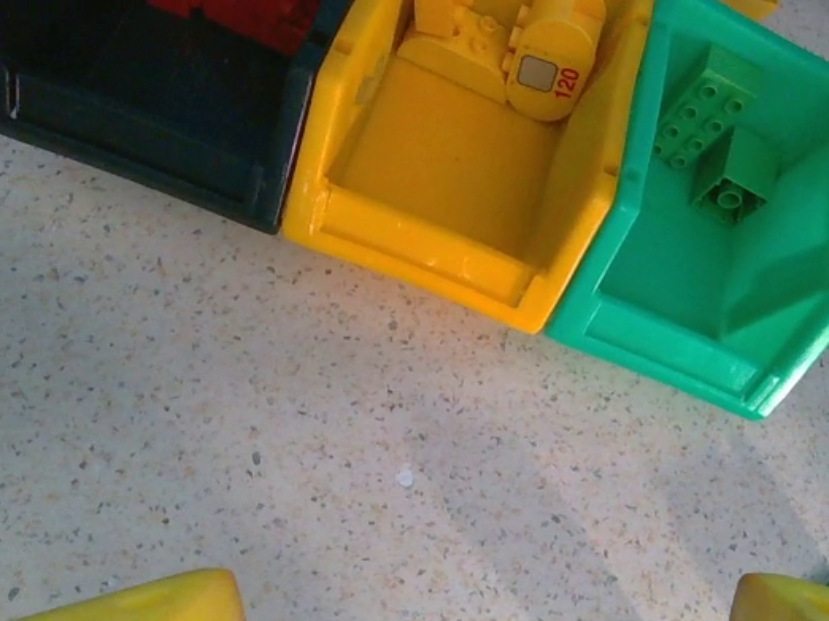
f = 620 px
Is the small green brick @ (736, 173) located right of the jaws in this frame? Answer yes or no.
yes
Is the yellow bin @ (429, 185) located more than 2.4 centimeters to one side of the gripper's pointing line? Answer yes or no.
yes
So if the arm pushes the gripper 20 centimeters forward, do the fingertips end up past the yellow bin @ (429, 185) or not? Answer yes or no.
no
